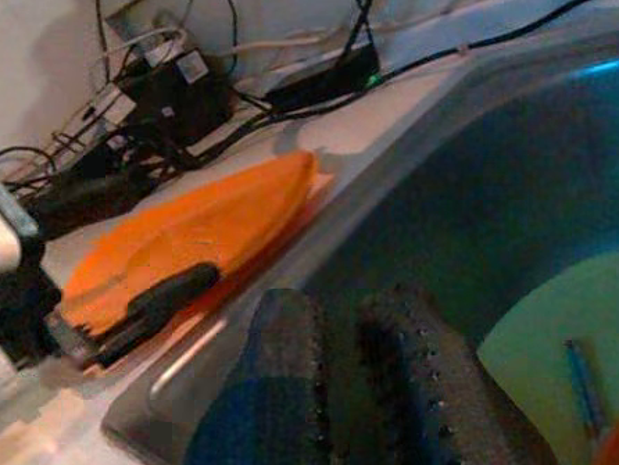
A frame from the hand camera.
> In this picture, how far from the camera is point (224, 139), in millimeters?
Its depth is about 643 millimeters.
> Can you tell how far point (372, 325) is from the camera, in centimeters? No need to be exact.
9 centimeters.
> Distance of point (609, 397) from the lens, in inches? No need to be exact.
Close to 13 inches.
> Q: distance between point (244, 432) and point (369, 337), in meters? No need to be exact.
Roughly 0.03 meters.
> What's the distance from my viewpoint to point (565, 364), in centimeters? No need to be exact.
36 centimeters from the camera.
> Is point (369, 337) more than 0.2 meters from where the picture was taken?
no
